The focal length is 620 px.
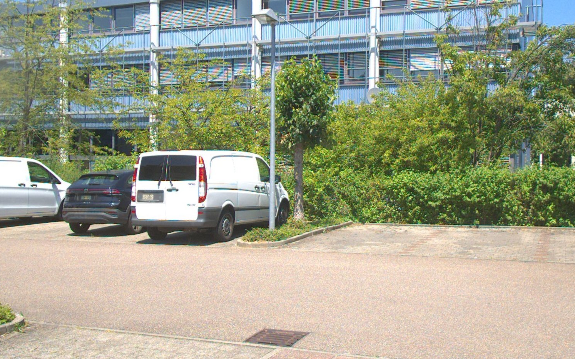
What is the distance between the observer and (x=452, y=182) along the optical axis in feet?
51.6

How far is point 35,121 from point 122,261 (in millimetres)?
22420

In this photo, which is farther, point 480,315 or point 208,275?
point 208,275

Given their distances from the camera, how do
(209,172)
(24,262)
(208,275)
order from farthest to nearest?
(209,172), (24,262), (208,275)

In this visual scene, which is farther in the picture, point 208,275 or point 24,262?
point 24,262

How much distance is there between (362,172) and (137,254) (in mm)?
8885

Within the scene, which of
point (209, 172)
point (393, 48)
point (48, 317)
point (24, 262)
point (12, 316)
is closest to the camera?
point (12, 316)

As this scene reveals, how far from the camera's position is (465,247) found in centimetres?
1156

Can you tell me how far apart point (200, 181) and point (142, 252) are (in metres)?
1.75

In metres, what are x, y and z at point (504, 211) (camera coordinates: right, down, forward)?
(5.50, 0.78, 15.52)

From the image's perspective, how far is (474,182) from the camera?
50.7 feet

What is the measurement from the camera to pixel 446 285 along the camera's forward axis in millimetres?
8174

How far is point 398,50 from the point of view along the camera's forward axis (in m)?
28.1

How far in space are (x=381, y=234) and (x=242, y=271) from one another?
513 cm

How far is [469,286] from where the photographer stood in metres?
8.19

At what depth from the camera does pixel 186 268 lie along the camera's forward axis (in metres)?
10.1

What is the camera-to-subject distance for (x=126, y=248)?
12644mm

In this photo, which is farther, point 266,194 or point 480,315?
point 266,194

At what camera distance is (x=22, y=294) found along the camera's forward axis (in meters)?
8.52

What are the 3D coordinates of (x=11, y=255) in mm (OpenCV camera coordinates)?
(-5228, 1378, 12046)

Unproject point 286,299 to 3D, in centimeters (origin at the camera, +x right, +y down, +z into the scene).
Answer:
(-1, 140, 758)

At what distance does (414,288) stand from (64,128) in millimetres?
26379

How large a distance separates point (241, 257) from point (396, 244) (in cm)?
320
